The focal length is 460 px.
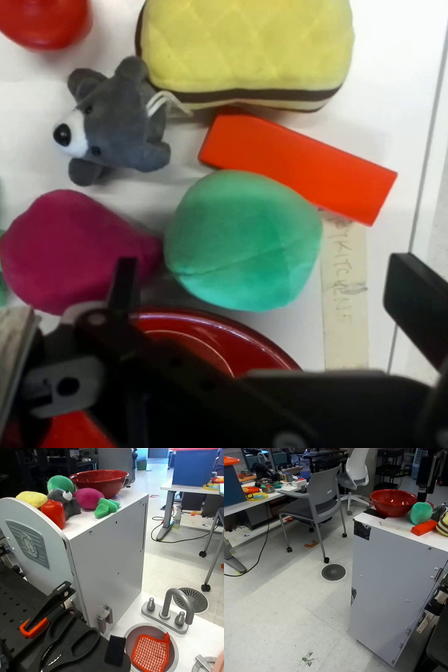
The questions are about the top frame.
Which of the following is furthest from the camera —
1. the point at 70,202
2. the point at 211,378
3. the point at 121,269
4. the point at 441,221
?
the point at 441,221

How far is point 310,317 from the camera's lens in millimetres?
257

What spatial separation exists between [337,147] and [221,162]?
0.062 m

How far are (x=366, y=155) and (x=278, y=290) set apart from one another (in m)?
0.097

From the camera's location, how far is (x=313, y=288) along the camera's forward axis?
0.253 metres

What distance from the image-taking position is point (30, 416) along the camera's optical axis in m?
0.083

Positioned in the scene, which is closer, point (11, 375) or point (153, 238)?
point (11, 375)

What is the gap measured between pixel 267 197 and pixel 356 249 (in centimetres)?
8.5

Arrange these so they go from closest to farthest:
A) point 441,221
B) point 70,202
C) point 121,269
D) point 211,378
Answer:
point 211,378, point 121,269, point 70,202, point 441,221

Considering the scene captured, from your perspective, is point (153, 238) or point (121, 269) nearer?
point (121, 269)

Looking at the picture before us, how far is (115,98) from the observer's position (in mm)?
172

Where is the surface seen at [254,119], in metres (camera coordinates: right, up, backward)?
(0.014, 0.049, -0.215)

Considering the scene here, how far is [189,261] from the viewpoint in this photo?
18.2cm

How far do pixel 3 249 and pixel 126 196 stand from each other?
64 mm

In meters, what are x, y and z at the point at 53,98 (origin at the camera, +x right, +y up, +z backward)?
(-0.083, 0.061, -0.216)

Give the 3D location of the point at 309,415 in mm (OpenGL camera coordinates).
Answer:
(15, -34, -82)

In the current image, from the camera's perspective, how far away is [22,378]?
0.093 meters

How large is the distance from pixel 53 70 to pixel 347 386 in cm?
19.2

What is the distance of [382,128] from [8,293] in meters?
0.208

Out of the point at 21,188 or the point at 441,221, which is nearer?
the point at 21,188

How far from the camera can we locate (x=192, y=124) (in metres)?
0.225

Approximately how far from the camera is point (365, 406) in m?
0.092

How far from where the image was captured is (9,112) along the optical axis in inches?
8.49
